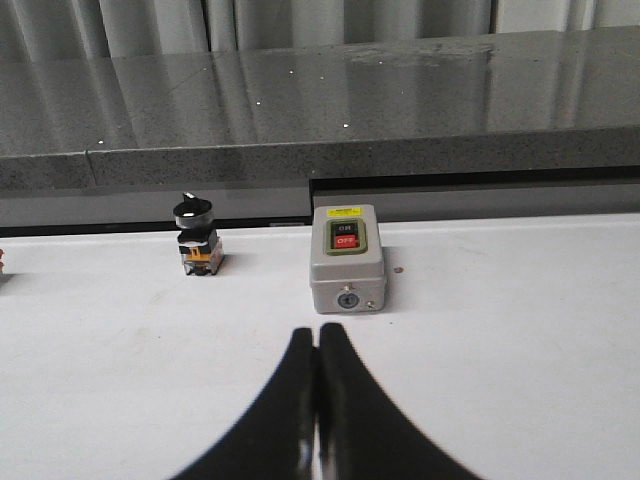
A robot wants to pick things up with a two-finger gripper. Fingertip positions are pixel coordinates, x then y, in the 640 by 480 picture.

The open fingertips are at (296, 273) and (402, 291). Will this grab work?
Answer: Yes

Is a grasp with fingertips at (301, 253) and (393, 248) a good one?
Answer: Yes

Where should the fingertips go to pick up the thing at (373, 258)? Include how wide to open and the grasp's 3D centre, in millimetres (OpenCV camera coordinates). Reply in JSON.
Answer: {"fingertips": [[301, 263], [392, 258]], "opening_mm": 79, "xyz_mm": [26, 28, 422]}

